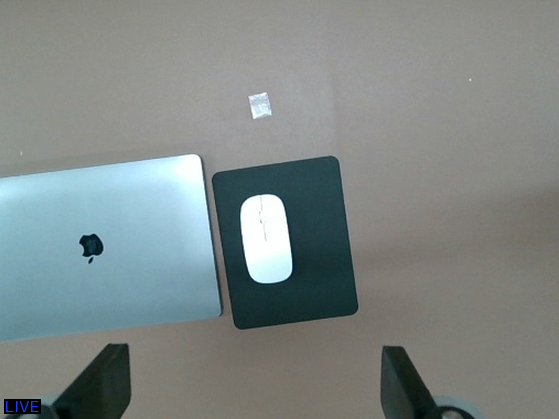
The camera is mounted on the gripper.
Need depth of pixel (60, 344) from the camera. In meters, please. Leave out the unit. 0.568
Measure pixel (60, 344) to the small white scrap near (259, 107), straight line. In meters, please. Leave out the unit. 0.406
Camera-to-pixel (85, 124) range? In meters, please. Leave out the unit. 0.539
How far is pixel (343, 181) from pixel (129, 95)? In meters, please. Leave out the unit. 0.291
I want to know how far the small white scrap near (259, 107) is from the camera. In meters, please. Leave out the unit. 0.531
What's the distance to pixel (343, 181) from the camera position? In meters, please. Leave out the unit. 0.538
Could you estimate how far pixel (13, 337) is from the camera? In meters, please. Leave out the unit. 0.564
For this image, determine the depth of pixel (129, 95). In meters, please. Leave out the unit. 0.534
